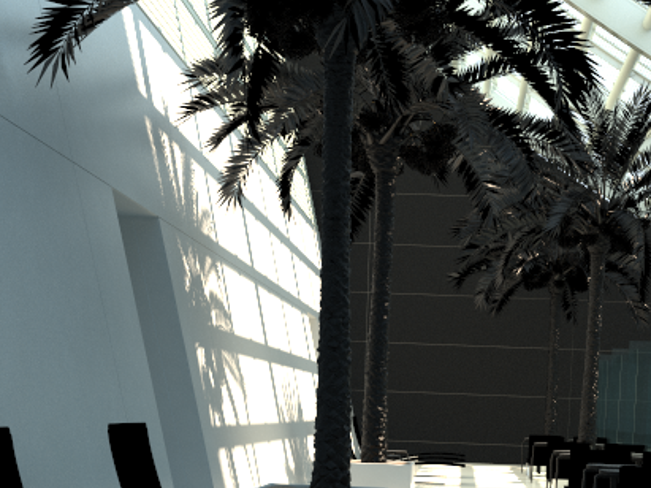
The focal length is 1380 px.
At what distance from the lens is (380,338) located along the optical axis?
1681 centimetres

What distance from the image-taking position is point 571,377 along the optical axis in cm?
3511

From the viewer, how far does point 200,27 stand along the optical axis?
2192 centimetres

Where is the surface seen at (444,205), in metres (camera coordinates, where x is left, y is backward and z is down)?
(-3.00, -35.92, -0.95)

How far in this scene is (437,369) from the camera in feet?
116

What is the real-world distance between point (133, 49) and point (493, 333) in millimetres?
20825

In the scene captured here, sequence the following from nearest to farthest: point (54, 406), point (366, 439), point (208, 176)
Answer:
point (54, 406), point (366, 439), point (208, 176)

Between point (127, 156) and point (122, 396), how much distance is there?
3.28 meters

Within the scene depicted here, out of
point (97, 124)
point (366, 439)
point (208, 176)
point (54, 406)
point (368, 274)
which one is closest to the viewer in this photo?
point (54, 406)

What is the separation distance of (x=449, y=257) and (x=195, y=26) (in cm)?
1558

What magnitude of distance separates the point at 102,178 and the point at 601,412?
18873 mm

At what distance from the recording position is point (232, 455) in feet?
53.9

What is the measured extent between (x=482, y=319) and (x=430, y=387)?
7.11ft

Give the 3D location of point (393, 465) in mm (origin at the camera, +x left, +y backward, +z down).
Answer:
(-786, -16328, 2564)

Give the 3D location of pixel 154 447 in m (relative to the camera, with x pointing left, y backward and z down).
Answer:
(1.55, -12.54, 1.81)

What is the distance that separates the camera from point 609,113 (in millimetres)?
22767

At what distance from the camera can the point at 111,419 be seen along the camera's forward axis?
445 inches

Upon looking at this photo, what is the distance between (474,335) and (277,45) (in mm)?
23461

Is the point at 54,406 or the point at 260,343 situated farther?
the point at 260,343

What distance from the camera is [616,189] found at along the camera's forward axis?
24.2 m

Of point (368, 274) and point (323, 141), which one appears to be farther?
point (368, 274)

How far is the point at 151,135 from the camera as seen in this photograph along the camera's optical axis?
1590 centimetres

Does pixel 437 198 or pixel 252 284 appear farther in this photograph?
pixel 437 198
